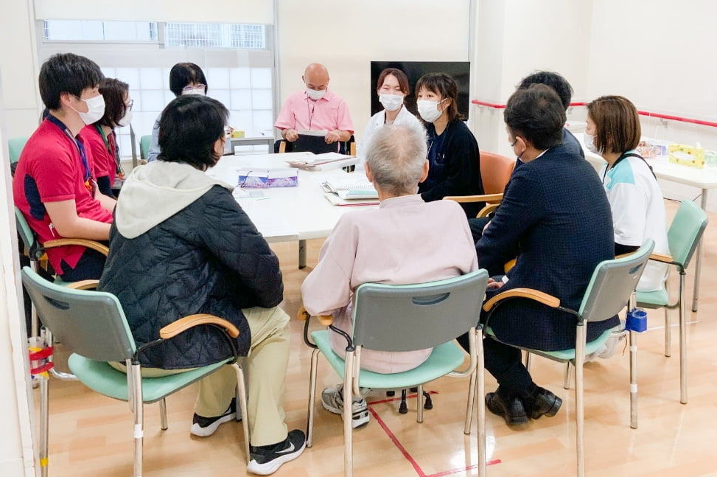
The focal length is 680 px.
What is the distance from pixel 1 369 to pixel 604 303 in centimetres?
190

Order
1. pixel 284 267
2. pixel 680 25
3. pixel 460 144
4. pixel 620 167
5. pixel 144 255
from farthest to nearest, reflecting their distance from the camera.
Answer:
pixel 680 25 → pixel 284 267 → pixel 460 144 → pixel 620 167 → pixel 144 255

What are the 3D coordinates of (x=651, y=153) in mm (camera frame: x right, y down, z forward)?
(1940, -560, 4534)

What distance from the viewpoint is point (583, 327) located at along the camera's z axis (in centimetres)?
227

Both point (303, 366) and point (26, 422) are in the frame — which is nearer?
point (26, 422)

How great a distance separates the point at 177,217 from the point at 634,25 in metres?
5.70

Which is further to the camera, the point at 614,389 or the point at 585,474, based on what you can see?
the point at 614,389

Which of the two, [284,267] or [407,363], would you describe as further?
[284,267]

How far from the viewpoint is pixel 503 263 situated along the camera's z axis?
8.97 feet

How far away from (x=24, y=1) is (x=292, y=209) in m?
3.48

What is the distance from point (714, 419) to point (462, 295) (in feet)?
4.82

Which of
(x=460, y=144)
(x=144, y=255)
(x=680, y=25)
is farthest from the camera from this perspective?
(x=680, y=25)

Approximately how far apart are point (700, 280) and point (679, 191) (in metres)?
2.31

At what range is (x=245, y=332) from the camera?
222cm

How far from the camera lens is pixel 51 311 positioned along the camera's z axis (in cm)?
194

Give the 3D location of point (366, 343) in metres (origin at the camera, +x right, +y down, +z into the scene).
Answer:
(0.02, 0.31, 1.99)

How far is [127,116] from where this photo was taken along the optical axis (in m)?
3.75

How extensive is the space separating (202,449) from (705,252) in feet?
12.8

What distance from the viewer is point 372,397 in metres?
2.90

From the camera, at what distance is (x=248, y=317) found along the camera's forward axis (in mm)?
2342

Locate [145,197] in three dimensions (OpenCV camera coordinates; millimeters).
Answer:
(-640, -122, 2051)

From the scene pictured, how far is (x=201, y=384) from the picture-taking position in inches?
102

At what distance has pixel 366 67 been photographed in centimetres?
646
